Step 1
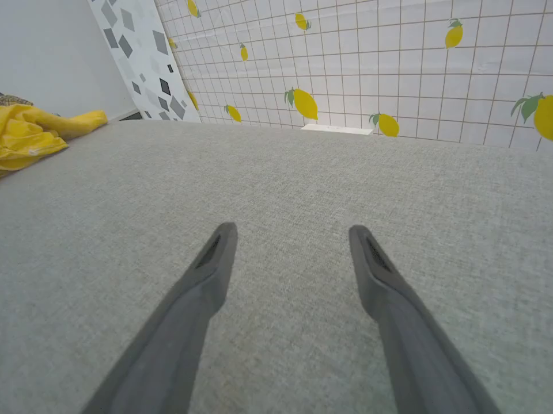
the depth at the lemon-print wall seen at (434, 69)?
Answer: 597mm
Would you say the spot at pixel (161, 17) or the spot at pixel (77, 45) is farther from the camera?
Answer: the spot at pixel (77, 45)
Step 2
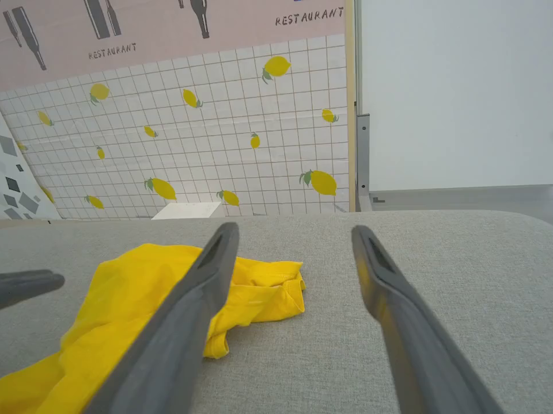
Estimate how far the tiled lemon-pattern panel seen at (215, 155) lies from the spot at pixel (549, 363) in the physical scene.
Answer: 914mm
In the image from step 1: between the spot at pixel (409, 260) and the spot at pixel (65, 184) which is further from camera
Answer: the spot at pixel (65, 184)
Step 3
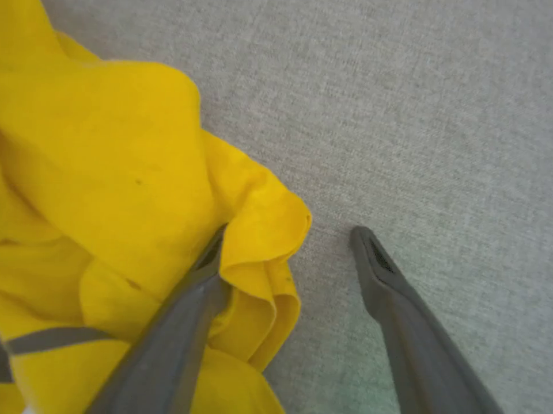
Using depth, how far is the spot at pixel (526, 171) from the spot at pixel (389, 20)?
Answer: 81mm
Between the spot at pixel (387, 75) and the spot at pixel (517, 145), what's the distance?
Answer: 57mm
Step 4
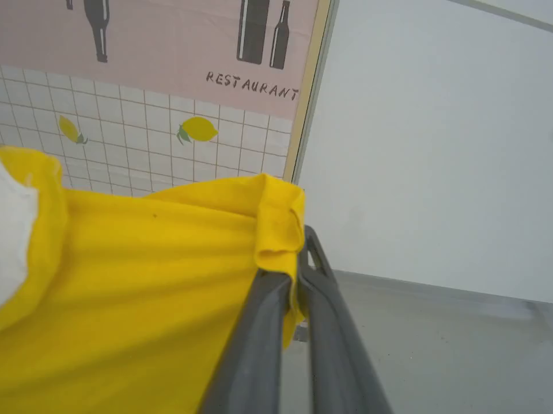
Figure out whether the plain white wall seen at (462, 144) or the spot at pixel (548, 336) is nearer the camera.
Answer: the plain white wall seen at (462, 144)
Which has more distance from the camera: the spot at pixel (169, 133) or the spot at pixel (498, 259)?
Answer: the spot at pixel (498, 259)
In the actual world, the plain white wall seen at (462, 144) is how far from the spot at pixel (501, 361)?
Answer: 727mm
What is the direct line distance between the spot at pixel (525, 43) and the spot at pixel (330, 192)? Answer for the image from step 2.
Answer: 727mm
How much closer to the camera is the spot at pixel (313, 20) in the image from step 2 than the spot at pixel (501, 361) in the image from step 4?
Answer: 171mm
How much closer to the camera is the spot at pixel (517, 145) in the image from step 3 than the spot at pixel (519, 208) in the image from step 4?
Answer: 757mm
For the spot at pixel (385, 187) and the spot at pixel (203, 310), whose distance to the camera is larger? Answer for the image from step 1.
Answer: the spot at pixel (385, 187)
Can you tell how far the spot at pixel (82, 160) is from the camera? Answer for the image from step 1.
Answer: 346mm
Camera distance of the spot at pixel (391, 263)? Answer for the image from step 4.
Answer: 994mm
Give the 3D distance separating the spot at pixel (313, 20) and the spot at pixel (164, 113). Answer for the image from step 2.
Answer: 532mm
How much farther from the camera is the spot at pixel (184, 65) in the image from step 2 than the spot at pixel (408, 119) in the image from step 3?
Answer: 732mm
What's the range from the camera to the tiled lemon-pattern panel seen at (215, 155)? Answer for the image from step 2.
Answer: 961mm
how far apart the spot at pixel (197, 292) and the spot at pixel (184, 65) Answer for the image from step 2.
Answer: 911mm
